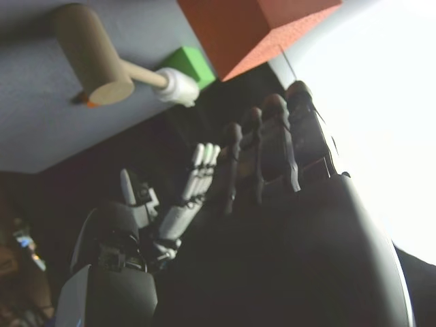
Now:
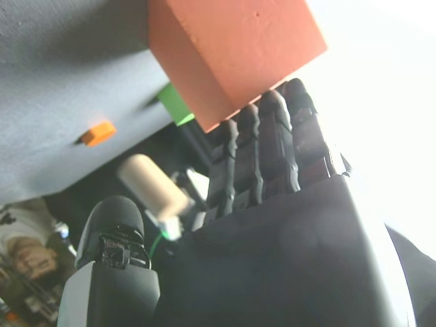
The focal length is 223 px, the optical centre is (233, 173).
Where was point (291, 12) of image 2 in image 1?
out of view
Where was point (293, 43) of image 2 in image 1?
out of view
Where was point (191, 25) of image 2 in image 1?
out of view
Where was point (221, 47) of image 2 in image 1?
out of view
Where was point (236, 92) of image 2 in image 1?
[273, 12]
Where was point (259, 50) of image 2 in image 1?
out of view
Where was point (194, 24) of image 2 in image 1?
out of view
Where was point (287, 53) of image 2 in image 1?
out of view
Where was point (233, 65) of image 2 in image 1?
out of view
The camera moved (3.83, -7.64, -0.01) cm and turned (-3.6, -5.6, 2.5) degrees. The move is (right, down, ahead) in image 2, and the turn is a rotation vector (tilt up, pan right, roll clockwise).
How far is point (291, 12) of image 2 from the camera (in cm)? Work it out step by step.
Same point in image 1: out of view, so can't triangulate
Depth ~ 16.9 cm
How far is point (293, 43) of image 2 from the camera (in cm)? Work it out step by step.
Same point in image 1: out of view, so can't triangulate
Depth ~ 16.9 cm
